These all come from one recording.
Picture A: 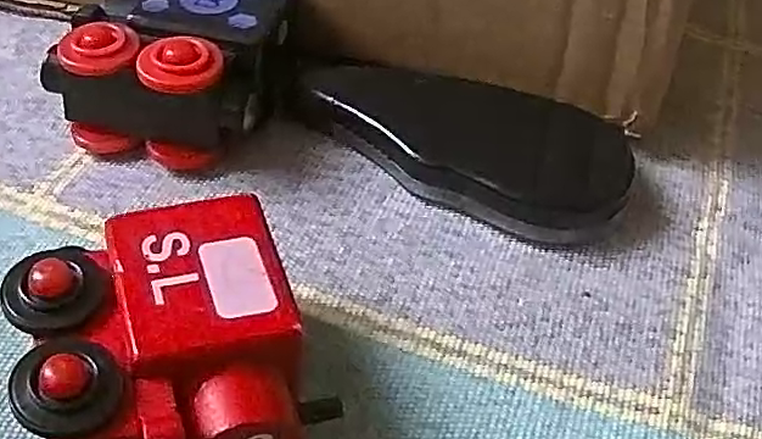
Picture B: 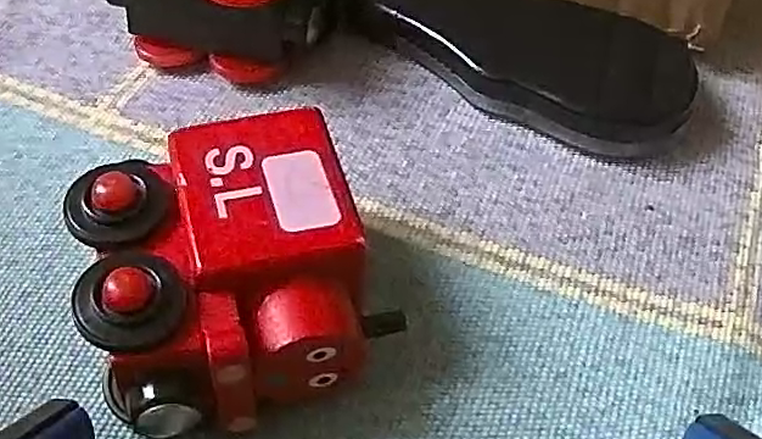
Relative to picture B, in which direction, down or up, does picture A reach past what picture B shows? Up
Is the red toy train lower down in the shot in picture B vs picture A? No
